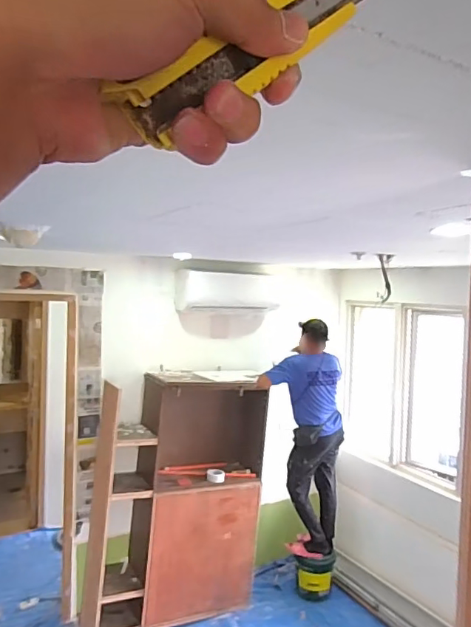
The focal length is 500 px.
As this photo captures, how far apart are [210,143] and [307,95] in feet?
7.919

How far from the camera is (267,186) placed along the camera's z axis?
9.281 ft

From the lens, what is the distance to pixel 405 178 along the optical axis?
238.8 cm

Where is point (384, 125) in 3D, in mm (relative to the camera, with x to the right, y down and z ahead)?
(687, -864, 2282)

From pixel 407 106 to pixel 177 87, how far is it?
224.5 cm

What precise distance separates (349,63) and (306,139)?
446 millimetres

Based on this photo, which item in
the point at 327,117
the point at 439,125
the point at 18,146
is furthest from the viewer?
the point at 327,117

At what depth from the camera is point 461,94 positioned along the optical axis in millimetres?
1949

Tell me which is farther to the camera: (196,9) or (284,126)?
(284,126)

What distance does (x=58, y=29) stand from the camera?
5.90 inches

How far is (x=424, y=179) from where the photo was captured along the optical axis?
2331 millimetres

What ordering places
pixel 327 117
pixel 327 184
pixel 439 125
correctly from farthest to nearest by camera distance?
pixel 327 184
pixel 327 117
pixel 439 125

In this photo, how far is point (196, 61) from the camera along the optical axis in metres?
0.200

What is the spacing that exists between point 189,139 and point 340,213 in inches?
105.25

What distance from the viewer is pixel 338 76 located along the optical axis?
223.4cm

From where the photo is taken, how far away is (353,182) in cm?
256.5

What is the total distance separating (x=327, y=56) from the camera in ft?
7.267

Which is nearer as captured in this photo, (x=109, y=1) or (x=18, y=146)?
(x=109, y=1)

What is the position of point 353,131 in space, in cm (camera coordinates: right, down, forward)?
(56.9, -87.9, 238.6)

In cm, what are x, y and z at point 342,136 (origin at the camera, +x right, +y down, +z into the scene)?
(52.7, -87.3, 243.9)

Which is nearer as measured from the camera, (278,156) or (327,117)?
(327,117)

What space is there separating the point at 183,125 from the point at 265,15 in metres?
0.055

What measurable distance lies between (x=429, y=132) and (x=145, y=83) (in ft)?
7.460
